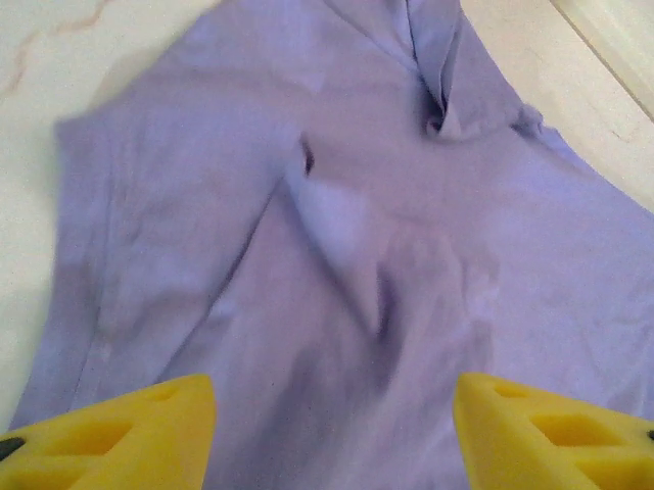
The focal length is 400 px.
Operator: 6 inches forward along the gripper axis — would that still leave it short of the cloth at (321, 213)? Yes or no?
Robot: No
